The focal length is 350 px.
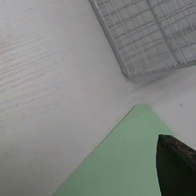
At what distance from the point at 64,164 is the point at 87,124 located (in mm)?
45

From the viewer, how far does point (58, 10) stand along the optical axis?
352 mm

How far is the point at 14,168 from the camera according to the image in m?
0.324

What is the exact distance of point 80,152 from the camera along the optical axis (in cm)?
35.0

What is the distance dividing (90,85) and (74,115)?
3.6cm

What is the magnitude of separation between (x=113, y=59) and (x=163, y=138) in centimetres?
23.7

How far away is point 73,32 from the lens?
0.357 m

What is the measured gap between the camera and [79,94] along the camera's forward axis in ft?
1.162

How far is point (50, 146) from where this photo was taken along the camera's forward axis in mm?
339

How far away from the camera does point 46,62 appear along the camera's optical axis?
344mm

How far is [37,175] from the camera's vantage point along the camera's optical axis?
0.332 meters

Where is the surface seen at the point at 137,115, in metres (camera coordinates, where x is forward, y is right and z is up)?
(0.377, 0.041, -0.018)

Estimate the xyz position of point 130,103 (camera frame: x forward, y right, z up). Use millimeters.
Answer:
(375, 33, -6)

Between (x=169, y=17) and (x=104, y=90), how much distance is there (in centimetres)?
11.6

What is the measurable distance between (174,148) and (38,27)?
0.248 meters

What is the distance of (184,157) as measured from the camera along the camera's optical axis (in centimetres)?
11.5

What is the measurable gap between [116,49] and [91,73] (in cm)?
3.6

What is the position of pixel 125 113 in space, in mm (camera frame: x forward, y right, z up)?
(373, 29, -16)
